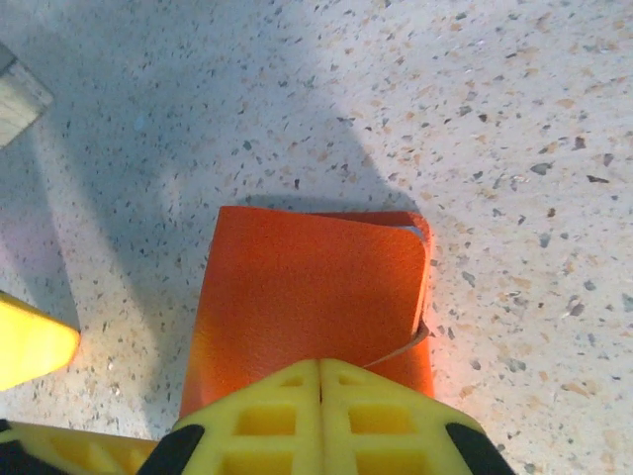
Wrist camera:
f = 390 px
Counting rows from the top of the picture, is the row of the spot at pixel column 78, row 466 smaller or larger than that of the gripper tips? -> Larger.
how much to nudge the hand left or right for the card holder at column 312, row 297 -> Left by 3mm.
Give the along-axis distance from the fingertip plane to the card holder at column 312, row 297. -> 13mm.
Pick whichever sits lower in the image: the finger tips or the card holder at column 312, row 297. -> The finger tips.
